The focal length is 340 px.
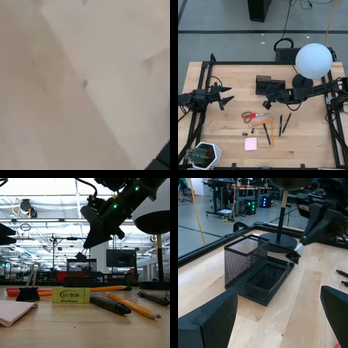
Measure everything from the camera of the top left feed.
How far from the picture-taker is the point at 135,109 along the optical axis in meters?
0.244

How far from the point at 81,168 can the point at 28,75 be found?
87mm

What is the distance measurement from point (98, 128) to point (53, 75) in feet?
0.191

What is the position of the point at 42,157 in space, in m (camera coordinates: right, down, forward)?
(-0.026, 0.049, 0.240)

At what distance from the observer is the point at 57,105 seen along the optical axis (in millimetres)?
258

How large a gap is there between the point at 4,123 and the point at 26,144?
0.025 m

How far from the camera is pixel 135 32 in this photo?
0.915 feet

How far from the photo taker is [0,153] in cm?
24.8

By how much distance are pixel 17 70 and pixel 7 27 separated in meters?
0.046

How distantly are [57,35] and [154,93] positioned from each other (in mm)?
98

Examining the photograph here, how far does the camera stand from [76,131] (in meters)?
0.245

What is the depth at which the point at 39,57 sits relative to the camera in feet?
0.930

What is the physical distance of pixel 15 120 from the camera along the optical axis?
0.258 metres

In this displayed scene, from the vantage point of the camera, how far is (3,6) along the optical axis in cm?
31.8

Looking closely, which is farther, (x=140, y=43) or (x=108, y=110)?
(x=140, y=43)

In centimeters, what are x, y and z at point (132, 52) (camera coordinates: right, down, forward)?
(3.9, -2.7, 27.0)

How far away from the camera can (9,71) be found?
0.281 m

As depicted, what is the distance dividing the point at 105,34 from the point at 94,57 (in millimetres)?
24

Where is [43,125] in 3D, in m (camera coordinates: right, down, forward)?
(-0.027, 0.028, 0.252)

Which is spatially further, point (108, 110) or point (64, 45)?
point (64, 45)
